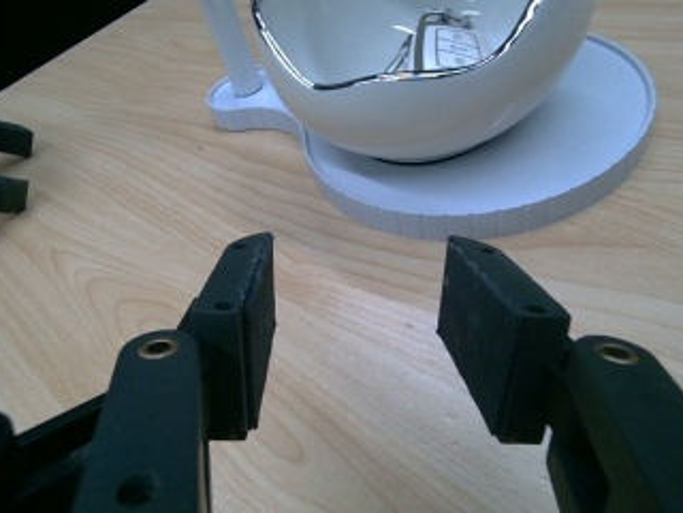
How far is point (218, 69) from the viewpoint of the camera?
37.4 cm

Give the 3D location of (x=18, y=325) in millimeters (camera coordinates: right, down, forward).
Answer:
(-164, 35, 227)

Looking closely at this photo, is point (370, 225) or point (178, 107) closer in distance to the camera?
point (370, 225)

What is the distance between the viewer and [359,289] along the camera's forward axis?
0.193 m

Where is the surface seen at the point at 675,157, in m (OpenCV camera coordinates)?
(0.142, -0.042, 0.202)

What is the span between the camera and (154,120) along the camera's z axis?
0.340 metres

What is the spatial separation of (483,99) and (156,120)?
0.261 meters

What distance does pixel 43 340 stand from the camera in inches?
8.52

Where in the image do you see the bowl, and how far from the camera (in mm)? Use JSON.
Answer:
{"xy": [423, 97], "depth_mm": 161}

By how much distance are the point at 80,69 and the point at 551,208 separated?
47.1cm

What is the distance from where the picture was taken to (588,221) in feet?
0.624

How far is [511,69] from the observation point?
0.157 m

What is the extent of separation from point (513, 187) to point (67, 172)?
0.972 ft

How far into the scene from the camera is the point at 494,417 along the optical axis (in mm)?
82

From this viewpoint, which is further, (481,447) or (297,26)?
(297,26)

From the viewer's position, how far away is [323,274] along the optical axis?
20.3 cm

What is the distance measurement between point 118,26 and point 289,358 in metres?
0.512

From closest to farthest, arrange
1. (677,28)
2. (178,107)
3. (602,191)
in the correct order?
(602,191) < (677,28) < (178,107)
